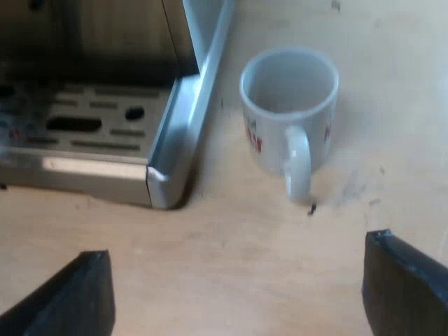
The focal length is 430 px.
How long is the mug located at (291, 105), as best you can tell?
[A] 11.5 cm
[B] 7.8 cm
[C] 5.3 cm
-> [A] 11.5 cm
Width of the mug located at (291, 105) please.
[A] 8.0 cm
[B] 3.9 cm
[C] 34.1 cm
[D] 16.5 cm
-> [A] 8.0 cm
Looking at this photo, what's the depth of the mug located at (291, 105)?
[A] 9.8 cm
[B] 42.3 cm
[C] 20.3 cm
[D] 88.1 cm
-> [B] 42.3 cm
